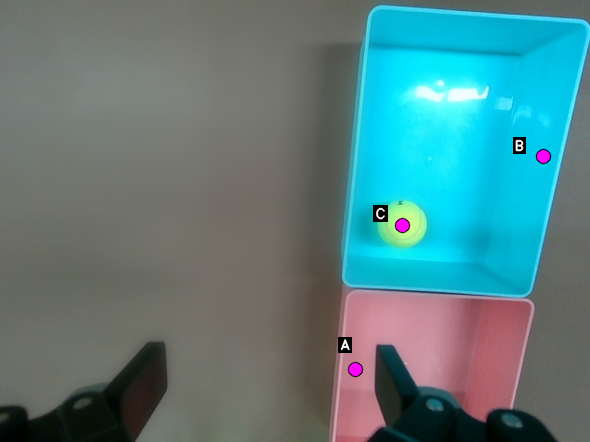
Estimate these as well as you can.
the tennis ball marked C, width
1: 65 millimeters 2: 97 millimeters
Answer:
1
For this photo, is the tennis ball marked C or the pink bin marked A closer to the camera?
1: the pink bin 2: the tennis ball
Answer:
2
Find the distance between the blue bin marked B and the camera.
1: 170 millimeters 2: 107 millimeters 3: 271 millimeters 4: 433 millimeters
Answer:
4
